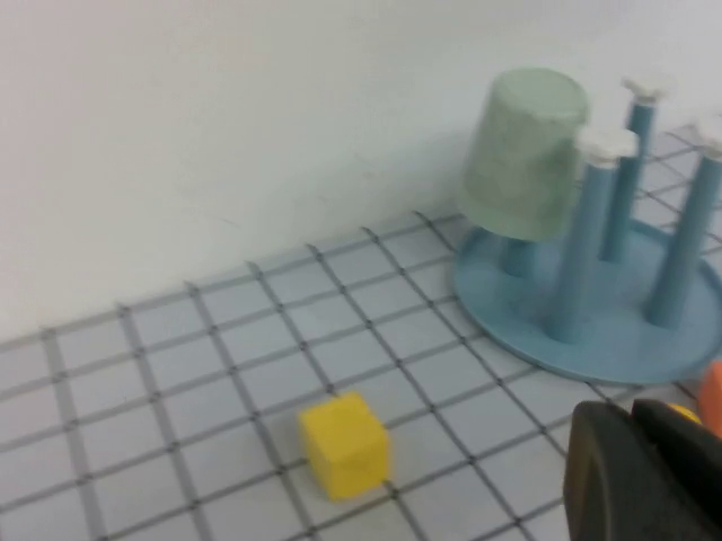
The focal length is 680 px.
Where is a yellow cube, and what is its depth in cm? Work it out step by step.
Position in the image: (346, 444)
Endpoints: (328, 400), (366, 489)
Size in the image = √((366 − 328)² + (489 − 400)²) = 97 px
Actual size ≈ 5.2 cm
Depth = focal length × actual size / size in the image = 680 × 5.2 / 97 = 36.5 cm
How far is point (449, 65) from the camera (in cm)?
52.1
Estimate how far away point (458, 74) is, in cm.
53.1
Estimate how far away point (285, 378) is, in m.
0.447
